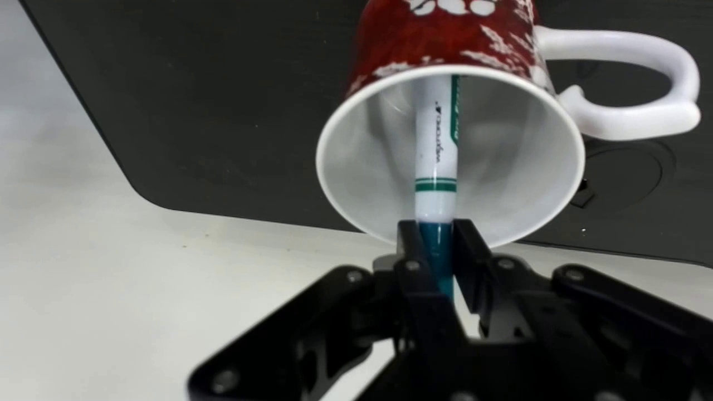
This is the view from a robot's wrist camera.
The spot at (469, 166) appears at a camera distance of 0.203 metres.
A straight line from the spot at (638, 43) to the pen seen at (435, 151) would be 0.100 metres long.
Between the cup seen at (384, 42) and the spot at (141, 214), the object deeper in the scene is the spot at (141, 214).
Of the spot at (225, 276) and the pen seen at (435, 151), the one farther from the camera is the spot at (225, 276).
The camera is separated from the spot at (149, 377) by 0.376 metres.
